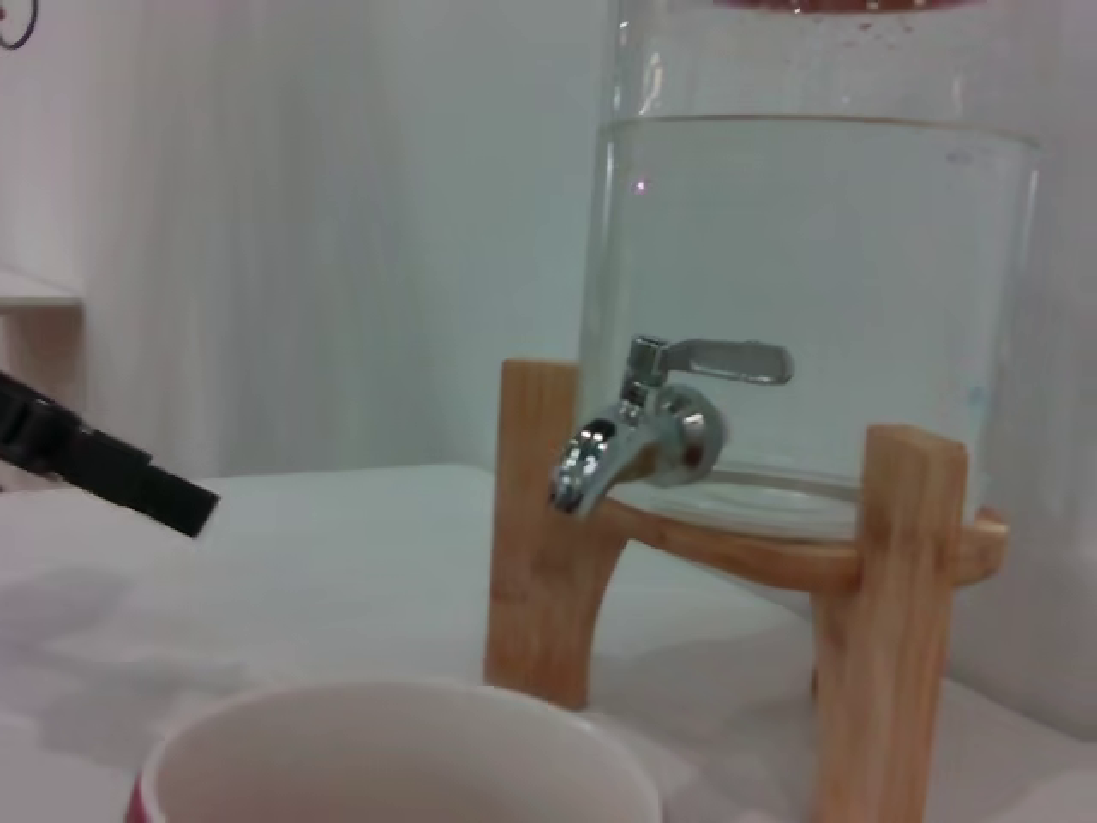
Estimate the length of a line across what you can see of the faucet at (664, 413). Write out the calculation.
Physical size ≈ 6.6 cm
Edge pixels: (576, 513), (728, 341)
Size in pixels = sqrt((728 - 576)^2 + (513 - 341)^2) = 230 px
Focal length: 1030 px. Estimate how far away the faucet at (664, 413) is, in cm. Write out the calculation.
Distance from the camera = focal length * physical size / size in pixels = 1030 * 6.6 / 230 = 29.6 cm
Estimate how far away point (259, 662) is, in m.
0.466
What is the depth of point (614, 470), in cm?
30.5
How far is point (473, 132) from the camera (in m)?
0.816
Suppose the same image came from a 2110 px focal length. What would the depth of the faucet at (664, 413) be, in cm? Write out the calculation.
Distance from the camera = focal length * physical size / size in pixels = 2110 * 6.6 / 230 = 60.5 cm
